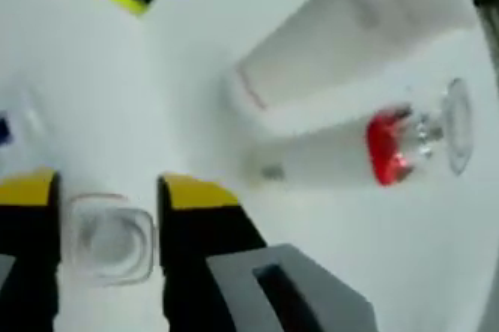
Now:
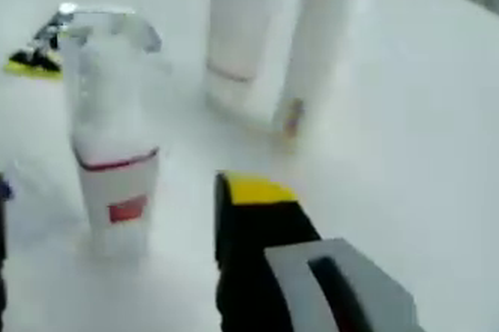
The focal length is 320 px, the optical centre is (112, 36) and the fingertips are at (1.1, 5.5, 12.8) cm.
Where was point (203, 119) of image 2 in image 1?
[207, 111]
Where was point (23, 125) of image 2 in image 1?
[34, 44]
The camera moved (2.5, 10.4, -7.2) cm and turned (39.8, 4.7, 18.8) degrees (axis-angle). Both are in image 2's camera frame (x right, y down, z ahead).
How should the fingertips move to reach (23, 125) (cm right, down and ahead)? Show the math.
Match in image 1: (34, 44)
Lens distortion: small
Without the rotation = (34, 44) rotated by (-39.8, -4.7, -18.8) degrees = (27, 363)
Shift in y = 363 − 125 = 238 px
Pixels from centre = 363 − 36 = 327 px
Depth = (focal length × move down − pixels from centre × move ahead) / shift = (320 × 10.4 − 327 × (-7.2)) / 238 = (3328 − (-2354.4)) / 238 = 5682.4 / 238 = 23.9 cm
Right of the camera ≈ -7.1 cm
Down from the camera ≈ 7.0 cm
Offset = (right, down, depth) − fingertips = (-7.1, 7.0, 23.9) − (1.1, 5.5, 12.8) = (-8.2, 1.5, 11.1) cm
Is that point where the fingertips would close? no
